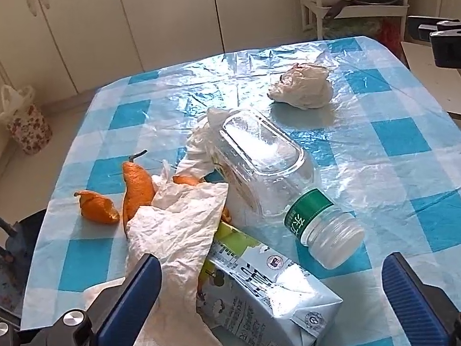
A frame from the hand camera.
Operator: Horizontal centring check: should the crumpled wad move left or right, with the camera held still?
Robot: Left
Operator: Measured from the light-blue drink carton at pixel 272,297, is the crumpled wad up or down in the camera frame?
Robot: Up
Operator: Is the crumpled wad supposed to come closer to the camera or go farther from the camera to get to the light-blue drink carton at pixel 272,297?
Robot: Closer
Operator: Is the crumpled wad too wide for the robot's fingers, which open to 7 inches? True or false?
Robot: False
